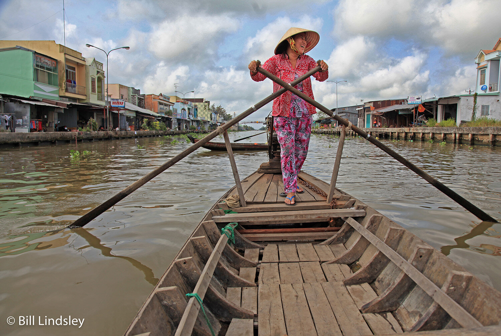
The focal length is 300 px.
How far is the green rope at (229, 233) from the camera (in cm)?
260.5
